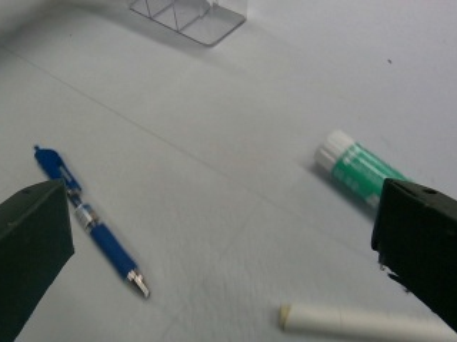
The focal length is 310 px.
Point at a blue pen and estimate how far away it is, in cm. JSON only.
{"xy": [93, 225], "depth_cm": 19.9}
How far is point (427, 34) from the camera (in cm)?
27.0
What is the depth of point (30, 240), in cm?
7.0
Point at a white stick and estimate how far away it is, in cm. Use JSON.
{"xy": [354, 321], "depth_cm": 16.1}
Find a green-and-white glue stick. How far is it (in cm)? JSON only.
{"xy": [357, 167], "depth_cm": 18.5}
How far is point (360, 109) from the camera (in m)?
0.235
